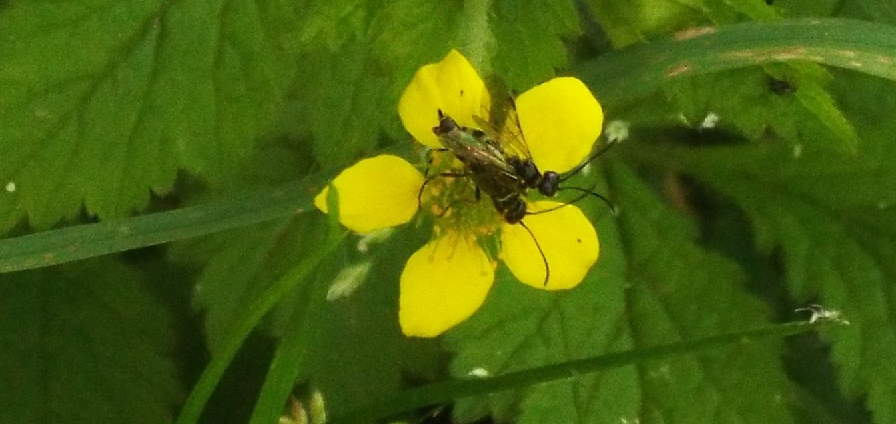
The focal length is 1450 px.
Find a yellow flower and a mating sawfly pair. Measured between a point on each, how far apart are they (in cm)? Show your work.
Yellow flower: at (457, 206), depth: about 8.1 cm
Mating sawfly pair: at (506, 167), depth: about 7.9 cm
Difference across the image: about 0.3 cm
Depth difference = 8.1 - 7.9 = 0.2 cm
Total distance = sqrt(difference across the image^2 + depth difference^2) = sqrt(0.3^2 + 0.2^2) = 0.4 cm
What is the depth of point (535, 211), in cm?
8.0
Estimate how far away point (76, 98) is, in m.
0.087
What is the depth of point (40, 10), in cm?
8.6
